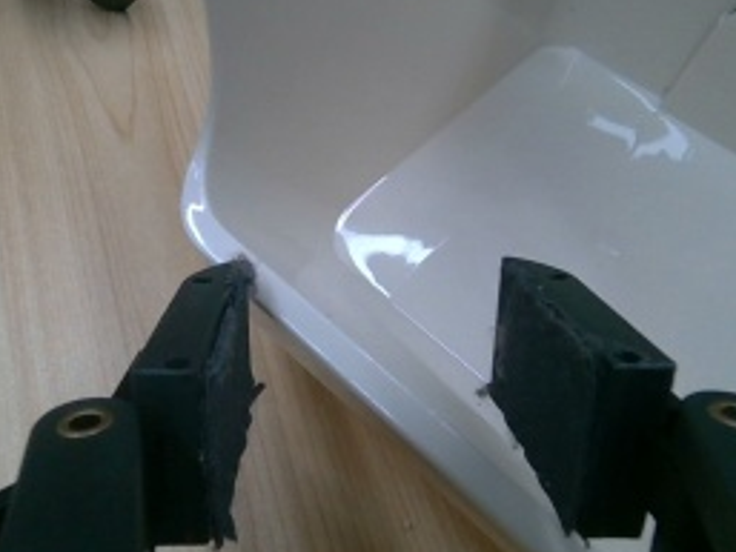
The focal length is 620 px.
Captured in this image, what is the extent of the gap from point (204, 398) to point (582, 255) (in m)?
0.145

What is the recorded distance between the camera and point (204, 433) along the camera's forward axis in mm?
70

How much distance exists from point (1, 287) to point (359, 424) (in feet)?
0.334

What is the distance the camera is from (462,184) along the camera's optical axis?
0.647 feet

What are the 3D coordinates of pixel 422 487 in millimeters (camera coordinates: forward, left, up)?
(145, -12, -49)

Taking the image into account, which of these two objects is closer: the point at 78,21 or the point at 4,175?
the point at 4,175

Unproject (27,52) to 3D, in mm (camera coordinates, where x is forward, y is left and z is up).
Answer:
(203, 117, 77)

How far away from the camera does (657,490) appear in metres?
0.075

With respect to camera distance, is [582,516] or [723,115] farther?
[723,115]

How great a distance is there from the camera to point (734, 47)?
202mm

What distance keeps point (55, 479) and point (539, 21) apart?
0.727 feet

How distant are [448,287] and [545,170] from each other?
5.8cm

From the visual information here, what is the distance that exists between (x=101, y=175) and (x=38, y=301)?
44 mm

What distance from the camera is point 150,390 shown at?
2.71 inches

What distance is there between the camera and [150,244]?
171 millimetres

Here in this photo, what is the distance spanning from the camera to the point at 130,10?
0.716 feet

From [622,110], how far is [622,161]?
0.025 meters

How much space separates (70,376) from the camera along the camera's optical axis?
0.150 meters

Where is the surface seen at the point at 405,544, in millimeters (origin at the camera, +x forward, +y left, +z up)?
(139, -8, -59)

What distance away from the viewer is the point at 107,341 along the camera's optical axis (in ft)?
0.510

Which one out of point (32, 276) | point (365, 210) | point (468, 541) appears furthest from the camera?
point (365, 210)

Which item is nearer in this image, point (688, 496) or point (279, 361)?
point (688, 496)

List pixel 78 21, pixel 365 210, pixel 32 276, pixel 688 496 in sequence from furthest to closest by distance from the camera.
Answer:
pixel 78 21, pixel 365 210, pixel 32 276, pixel 688 496
